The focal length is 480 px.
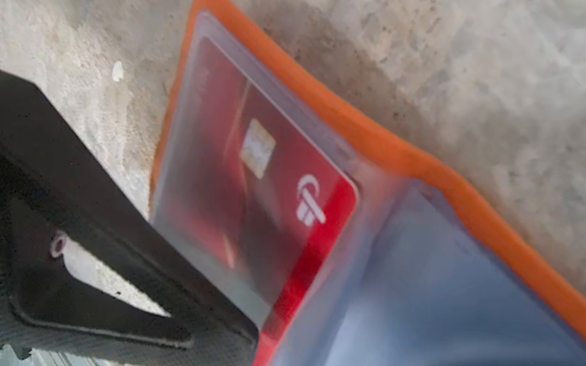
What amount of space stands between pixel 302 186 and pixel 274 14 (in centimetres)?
4.1

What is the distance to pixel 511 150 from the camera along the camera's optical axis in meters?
0.084

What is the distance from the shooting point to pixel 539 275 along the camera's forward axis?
0.272 feet

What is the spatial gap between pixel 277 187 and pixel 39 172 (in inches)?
2.00

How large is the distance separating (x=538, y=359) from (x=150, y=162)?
14.2 centimetres

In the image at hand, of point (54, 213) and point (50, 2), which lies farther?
point (50, 2)

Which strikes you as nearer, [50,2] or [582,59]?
[582,59]

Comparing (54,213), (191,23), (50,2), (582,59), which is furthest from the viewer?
(50,2)

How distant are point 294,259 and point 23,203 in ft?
0.200

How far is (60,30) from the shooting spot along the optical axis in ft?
0.701

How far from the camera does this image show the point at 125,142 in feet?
0.628

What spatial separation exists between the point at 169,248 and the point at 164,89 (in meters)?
0.072

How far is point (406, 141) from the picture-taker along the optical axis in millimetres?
99

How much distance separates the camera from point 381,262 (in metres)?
0.104

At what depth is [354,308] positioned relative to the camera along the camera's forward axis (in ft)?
0.364

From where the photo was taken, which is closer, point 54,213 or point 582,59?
point 582,59

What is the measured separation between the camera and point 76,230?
0.337 ft

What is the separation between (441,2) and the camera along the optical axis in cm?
8.9

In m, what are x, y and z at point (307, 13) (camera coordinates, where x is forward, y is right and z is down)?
(0.114, 0.004, -0.037)

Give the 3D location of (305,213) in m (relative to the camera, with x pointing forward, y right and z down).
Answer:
(0.116, 0.004, 0.007)

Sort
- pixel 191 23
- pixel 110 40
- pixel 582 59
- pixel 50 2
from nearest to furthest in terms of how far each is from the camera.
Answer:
1. pixel 582 59
2. pixel 191 23
3. pixel 110 40
4. pixel 50 2

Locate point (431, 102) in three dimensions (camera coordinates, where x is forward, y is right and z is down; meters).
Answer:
(0.094, 0.028, -0.015)
